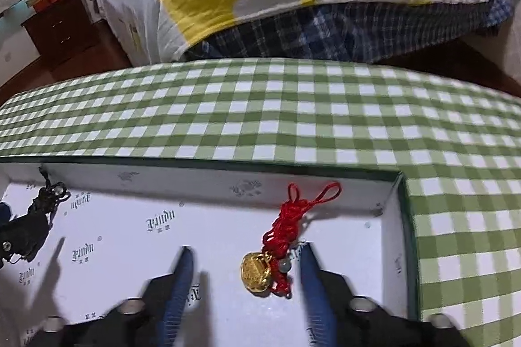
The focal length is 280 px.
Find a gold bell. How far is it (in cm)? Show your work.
Location: (257, 272)
Edge pixels: (252, 252), (258, 295)
Size in pixels = sqrt((258 - 252)^2 + (295 - 252)^2) = 43 px
Actual size: about 2.1 cm
Depth = focal length * actual size / size in pixels = 280 * 2.1 / 43 = 13.7 cm
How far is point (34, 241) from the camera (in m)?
0.136
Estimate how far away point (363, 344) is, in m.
0.061
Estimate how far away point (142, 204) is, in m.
0.168
